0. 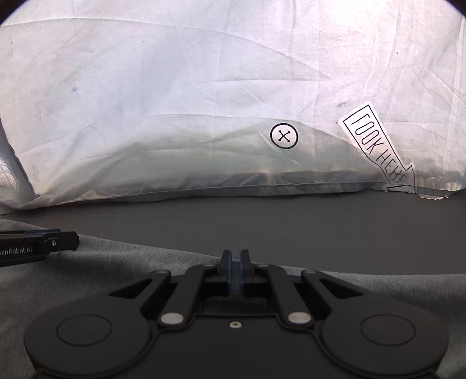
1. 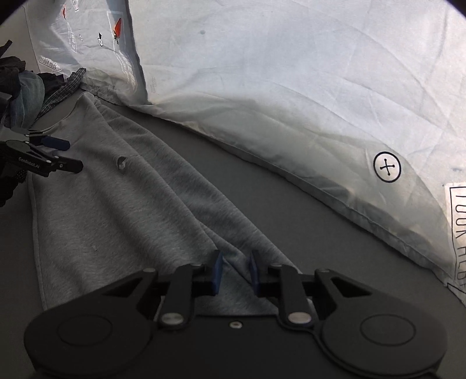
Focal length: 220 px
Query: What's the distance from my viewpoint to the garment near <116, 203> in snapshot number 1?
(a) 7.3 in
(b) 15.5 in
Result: (a)
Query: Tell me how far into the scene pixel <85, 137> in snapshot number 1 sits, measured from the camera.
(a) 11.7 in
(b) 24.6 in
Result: (a)
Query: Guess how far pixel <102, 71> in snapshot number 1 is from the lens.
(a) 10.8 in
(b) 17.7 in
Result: (b)
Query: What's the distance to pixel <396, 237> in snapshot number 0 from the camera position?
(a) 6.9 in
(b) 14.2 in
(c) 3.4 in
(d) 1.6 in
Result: (a)
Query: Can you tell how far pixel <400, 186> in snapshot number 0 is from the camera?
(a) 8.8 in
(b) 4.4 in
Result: (a)
